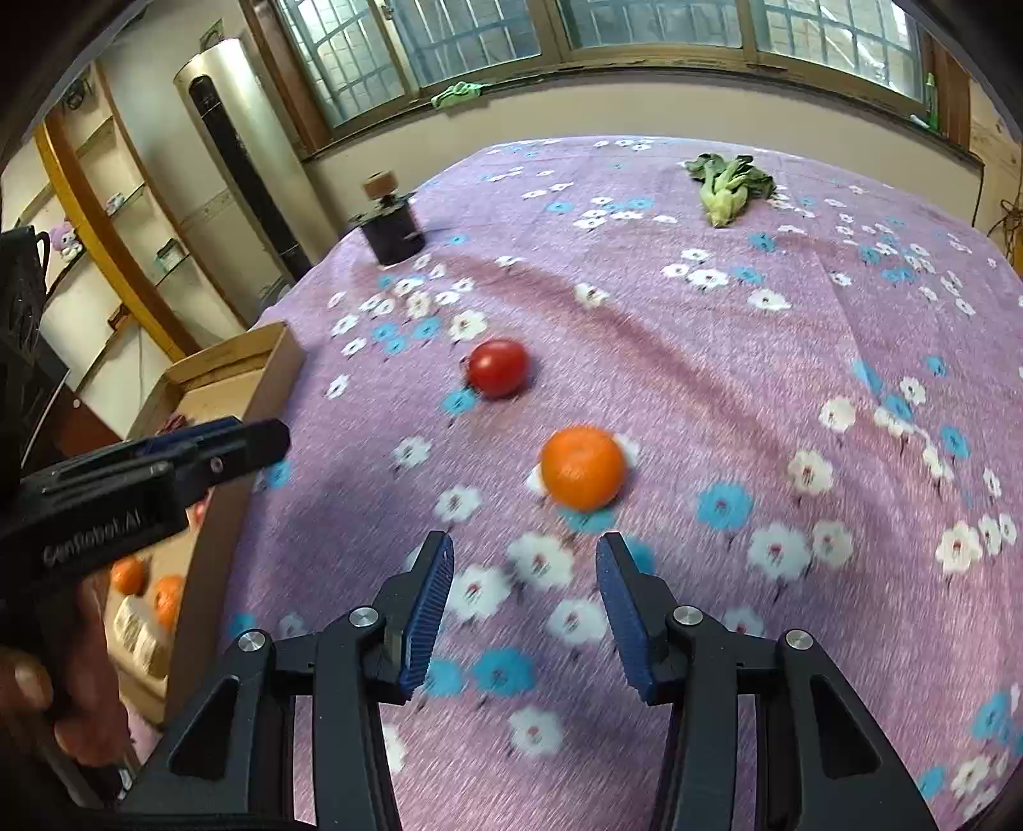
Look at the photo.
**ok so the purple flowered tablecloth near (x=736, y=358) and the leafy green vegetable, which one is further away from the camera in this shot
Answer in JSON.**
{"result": "leafy green vegetable"}

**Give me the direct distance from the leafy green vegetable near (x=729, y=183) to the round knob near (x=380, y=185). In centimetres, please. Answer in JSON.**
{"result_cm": 32.4}

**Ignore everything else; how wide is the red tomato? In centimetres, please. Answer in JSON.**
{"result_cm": 3.3}

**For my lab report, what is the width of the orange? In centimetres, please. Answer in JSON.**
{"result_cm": 3.4}

